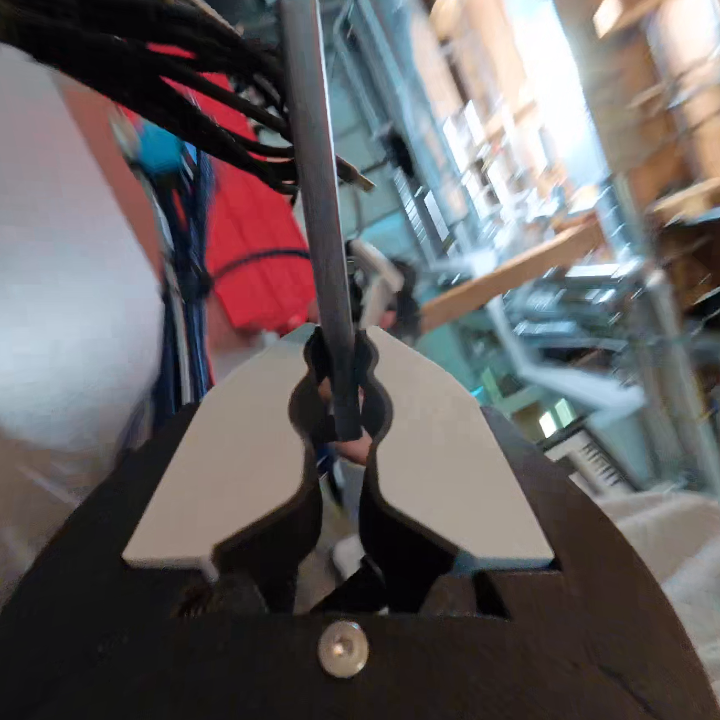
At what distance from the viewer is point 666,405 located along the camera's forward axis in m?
2.76

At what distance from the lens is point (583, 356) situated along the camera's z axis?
418.0 centimetres

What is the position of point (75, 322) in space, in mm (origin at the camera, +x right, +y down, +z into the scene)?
(-111, -14, 161)

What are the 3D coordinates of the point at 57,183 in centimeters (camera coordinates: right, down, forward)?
(-14.8, -8.6, 20.2)

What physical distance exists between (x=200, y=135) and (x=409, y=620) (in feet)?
0.37

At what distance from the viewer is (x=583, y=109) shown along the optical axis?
2408mm

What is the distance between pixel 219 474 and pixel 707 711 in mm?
73

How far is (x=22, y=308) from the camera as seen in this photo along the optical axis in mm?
136

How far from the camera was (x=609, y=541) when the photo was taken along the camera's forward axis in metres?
0.07

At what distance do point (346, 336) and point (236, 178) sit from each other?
34.0 centimetres

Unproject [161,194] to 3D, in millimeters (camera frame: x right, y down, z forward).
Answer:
(-65, -54, 137)

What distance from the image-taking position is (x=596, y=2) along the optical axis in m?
2.86

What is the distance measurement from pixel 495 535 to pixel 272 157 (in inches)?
4.81

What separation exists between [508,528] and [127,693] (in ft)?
0.18

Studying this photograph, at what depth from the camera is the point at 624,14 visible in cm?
244.3

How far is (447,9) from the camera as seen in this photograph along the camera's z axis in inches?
165.19

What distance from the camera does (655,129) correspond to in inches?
116.67
